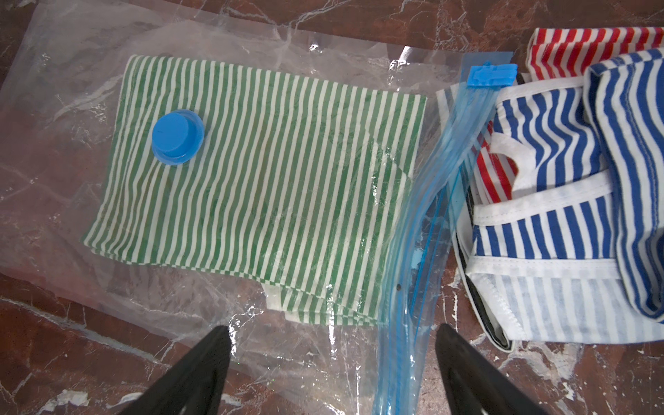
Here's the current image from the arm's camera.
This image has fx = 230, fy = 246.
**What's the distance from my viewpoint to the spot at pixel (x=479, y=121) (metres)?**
0.181 metres

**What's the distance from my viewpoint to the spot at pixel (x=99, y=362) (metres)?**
0.215 metres

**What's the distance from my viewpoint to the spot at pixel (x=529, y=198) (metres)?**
0.154 metres

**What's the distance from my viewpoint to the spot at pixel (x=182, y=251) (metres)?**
0.217 metres

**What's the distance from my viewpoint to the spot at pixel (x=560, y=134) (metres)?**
0.155 metres

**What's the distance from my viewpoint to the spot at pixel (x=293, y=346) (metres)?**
0.203 metres

